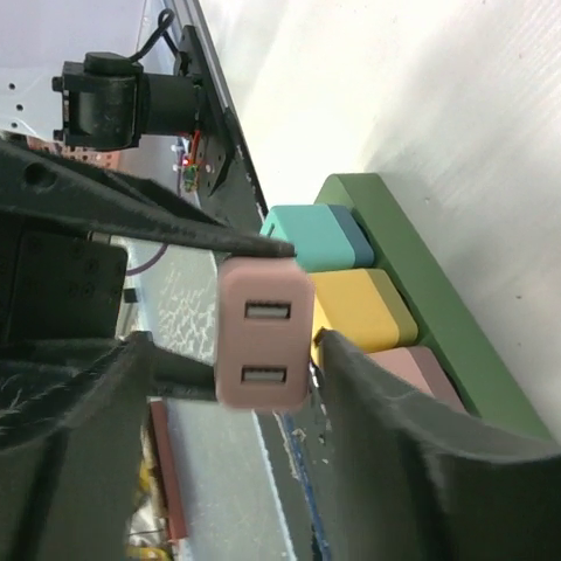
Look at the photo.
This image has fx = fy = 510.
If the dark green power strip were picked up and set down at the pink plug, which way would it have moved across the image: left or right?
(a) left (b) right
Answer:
a
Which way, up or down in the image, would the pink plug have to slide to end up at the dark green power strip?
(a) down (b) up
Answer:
a
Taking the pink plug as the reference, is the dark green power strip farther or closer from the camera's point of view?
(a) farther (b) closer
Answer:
a
